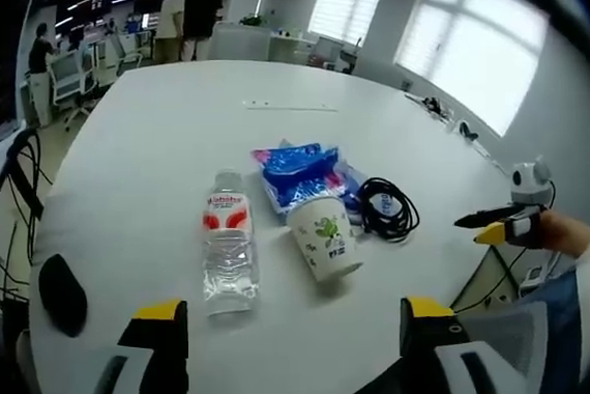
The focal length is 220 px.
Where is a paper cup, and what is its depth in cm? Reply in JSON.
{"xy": [319, 223], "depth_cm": 22.5}
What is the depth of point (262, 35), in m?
1.280
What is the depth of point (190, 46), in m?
1.848
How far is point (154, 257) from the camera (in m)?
0.207
